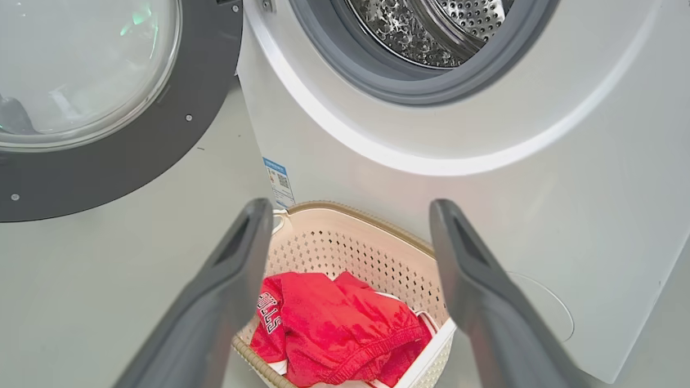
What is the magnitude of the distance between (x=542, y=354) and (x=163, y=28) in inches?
19.47

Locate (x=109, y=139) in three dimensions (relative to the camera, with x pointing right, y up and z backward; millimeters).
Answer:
(-266, 62, -444)

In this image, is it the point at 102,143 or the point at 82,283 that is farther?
the point at 82,283

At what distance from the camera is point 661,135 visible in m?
0.293

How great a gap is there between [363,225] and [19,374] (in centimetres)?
55.6

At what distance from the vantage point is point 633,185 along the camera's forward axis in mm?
324

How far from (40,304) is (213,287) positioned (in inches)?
31.66

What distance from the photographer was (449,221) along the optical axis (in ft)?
0.335

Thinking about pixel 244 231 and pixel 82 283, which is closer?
pixel 244 231

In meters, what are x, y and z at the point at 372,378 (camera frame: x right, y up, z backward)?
(0.031, -0.216, -0.463)

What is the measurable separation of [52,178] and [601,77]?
52.9cm

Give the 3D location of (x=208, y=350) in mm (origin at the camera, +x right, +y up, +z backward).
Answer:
(-25, -29, -72)

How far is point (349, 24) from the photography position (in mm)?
489

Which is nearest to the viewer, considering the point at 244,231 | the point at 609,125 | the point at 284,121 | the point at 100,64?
the point at 244,231

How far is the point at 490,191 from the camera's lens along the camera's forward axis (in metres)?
0.419

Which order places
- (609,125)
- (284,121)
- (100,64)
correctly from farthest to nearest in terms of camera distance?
1. (284,121)
2. (100,64)
3. (609,125)

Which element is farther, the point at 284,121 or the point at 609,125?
the point at 284,121

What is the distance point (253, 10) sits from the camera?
1.729 feet

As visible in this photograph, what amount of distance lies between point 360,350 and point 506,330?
417 mm

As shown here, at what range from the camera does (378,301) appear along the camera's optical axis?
0.508 m

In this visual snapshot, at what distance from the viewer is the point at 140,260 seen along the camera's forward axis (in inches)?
29.67

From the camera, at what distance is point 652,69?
277 mm

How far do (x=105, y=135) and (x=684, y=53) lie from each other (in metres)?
0.519
